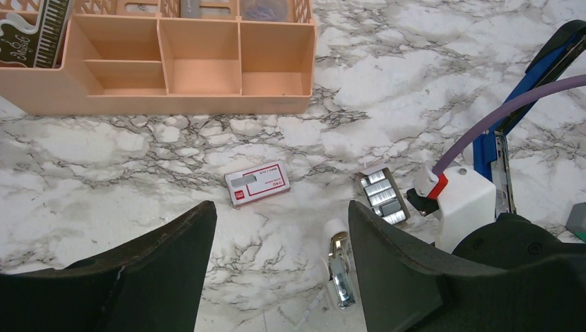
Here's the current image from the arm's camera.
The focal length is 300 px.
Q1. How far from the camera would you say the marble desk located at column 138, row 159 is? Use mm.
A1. The marble desk located at column 138, row 159 sits about 342 mm away.

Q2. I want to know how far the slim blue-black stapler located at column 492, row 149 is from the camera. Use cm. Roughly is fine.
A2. Maybe 39 cm.

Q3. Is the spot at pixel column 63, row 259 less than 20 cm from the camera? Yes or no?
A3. no

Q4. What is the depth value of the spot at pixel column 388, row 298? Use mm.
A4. Estimated at 86 mm.

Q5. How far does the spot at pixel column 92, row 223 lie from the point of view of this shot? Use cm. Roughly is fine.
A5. Maybe 32 cm.

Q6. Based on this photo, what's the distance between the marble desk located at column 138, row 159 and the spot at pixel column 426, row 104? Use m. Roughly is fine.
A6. 0.38 m

